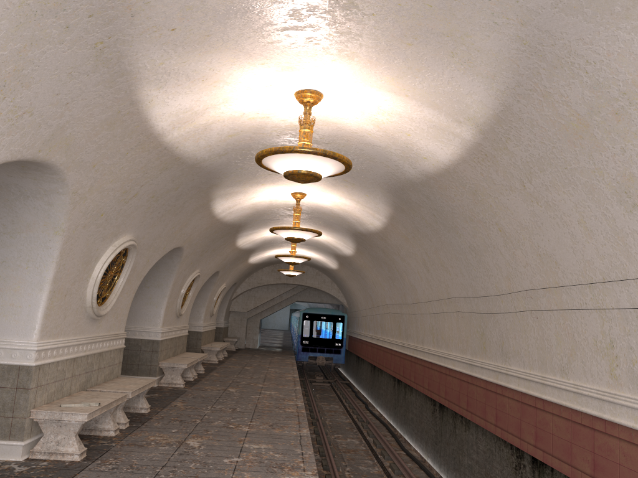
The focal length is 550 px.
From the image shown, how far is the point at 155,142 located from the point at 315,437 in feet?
28.9

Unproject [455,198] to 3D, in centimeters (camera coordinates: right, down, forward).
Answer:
(172, -50, 693)

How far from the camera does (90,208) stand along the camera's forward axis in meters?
6.05

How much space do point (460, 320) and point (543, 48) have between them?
6012mm

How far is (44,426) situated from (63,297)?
143 cm

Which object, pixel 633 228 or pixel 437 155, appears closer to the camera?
pixel 633 228

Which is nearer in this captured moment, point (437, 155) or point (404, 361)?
point (437, 155)

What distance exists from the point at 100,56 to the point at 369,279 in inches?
509

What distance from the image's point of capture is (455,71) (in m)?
4.56

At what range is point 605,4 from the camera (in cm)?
312

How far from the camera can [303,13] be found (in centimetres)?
425

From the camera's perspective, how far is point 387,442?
37.9ft

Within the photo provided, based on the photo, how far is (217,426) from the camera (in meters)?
8.18

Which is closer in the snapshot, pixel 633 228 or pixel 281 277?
pixel 633 228

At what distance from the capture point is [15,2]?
10.3 ft

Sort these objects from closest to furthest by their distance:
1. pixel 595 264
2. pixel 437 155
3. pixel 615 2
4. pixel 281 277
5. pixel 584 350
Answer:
1. pixel 615 2
2. pixel 595 264
3. pixel 584 350
4. pixel 437 155
5. pixel 281 277

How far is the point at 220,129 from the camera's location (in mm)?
6488

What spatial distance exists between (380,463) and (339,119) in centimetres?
746

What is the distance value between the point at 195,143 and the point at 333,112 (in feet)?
5.56

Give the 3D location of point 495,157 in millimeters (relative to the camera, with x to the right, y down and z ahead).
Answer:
(1727, -795, 5402)

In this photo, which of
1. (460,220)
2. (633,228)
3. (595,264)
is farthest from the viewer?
(460,220)

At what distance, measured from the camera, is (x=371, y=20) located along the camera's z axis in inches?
168

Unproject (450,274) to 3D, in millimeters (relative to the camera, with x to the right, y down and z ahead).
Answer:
(2124, 567, 8905)
